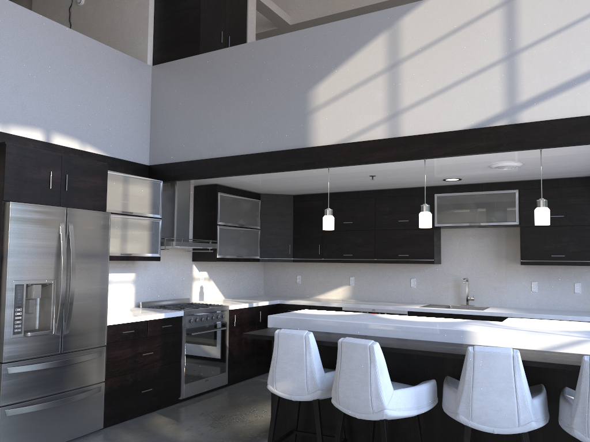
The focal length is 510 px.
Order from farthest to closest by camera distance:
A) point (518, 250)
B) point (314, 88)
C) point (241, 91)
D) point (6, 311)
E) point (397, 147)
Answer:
point (518, 250)
point (241, 91)
point (314, 88)
point (397, 147)
point (6, 311)

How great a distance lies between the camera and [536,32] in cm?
368

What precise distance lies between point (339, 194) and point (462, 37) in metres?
2.92

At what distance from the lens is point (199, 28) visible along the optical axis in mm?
5337

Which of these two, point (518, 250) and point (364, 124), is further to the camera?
point (518, 250)

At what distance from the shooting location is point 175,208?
17.9 feet

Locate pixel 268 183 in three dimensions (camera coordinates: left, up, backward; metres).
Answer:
(0.31, 0.53, -5.97)

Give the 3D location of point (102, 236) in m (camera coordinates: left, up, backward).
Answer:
(1.56, -0.06, -4.14)

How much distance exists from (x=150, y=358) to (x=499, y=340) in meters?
2.97

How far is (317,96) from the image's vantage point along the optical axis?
4538 mm

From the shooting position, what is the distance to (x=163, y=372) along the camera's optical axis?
15.5 ft

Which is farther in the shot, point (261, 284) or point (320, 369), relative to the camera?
point (261, 284)

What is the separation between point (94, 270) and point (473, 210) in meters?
4.00

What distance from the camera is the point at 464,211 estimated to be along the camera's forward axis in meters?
5.79

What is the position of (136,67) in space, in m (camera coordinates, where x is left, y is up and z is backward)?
(1.67, 1.70, -5.38)

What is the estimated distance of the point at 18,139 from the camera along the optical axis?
166 inches

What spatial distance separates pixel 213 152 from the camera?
5.08 m

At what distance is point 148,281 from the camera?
5484 millimetres

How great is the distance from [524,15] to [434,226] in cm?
270

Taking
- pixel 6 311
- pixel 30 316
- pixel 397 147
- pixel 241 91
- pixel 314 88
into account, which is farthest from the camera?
pixel 241 91

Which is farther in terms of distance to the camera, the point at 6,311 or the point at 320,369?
the point at 6,311

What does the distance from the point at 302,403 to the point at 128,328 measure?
1.66 m

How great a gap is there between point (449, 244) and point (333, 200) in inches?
60.3
